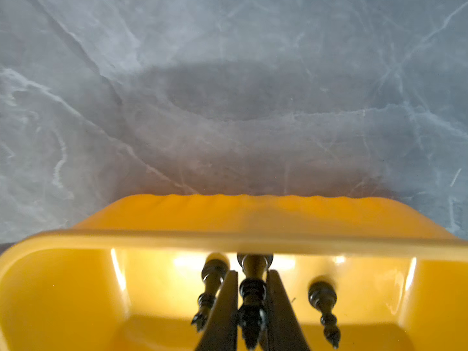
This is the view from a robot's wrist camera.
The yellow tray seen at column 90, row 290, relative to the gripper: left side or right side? Left
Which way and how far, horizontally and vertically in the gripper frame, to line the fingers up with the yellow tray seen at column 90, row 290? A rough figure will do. 11 cm to the left and 5 cm down
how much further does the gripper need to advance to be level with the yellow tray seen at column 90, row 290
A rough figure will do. About 3 cm
